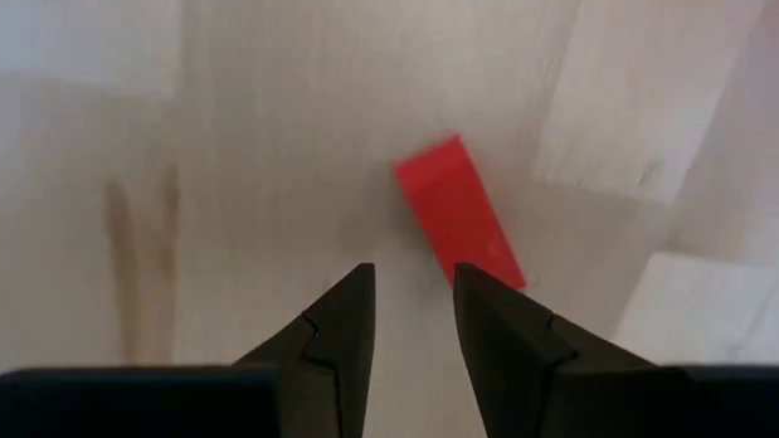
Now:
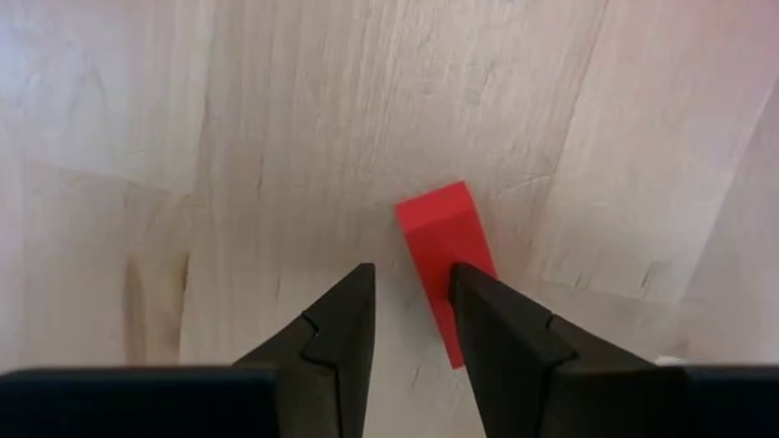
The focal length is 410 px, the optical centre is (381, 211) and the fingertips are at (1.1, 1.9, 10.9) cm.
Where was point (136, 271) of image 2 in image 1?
[120, 190]
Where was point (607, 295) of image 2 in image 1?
[606, 194]
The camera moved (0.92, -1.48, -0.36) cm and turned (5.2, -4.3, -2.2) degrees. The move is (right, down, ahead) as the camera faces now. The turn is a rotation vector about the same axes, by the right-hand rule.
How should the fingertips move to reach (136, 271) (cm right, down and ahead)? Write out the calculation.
Match in image 1: (120, 190)
Lens distortion: small
Corrected for the turn = (120, 190) rotated by (-5.2, 4.3, 2.2) degrees = (162, 218)
Shift in y = 218 - 271 = -53 px
Pixels from centre = 218 - 211 = 7 px
Depth = (focal length × move down - pixels from centre × move ahead) / shift = (410 × (-1.48) - 7 × (-0.36)) / (-53) = (-606.8 - (-2.52)) / (-53) = -604.28 / (-53) = 11.4 cm
Right of the camera = (x - centre x) × depth / focal length = (136 - 381) × 11.4 / 410 = -6.8 cm
Down from the camera = (y - centre y) × depth / focal length = (271 - 211) × 11.4 / 410 = 1.7 cm
From the fingertips = (right, down, depth) - fingertips = (-6.8, 1.7, 11.4) - (1.1, 1.9, 10.9) = (-7.9, -0.2, 0.5) cm
Would the fingertips close on that exact spot? no
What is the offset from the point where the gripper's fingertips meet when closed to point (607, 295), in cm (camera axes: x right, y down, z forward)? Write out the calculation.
Match in image 1: (606, 194)
Lens distortion: small
Corrected for the turn = (606, 194) rotated by (-5.2, 4.3, 2.2) degrees = (648, 241)
Shift in y = 241 - 295 = -54 px
Pixels from centre = 241 - 211 = 30 px
Depth = (focal length × move down - pixels from centre × move ahead) / shift = (410 × (-1.48) - 30 × (-0.36)) / (-54) = (-606.8 - (-10.8)) / (-54) = -596 / (-54) = 11.0 cm
Right of the camera = (x - centre x) × depth / focal length = (607 - 381) × 11.0 / 410 = 6.1 cm
Down from the camera = (y - centre y) × depth / focal length = (295 - 211) × 11.0 / 410 = 2.3 cm
From the fingertips = (right, down, depth) - fingertips = (6.1, 2.3, 11.0) - (1.1, 1.9, 10.9) = (5.0, 0.4, 0.1) cm
Would the fingertips close on that exact spot? no
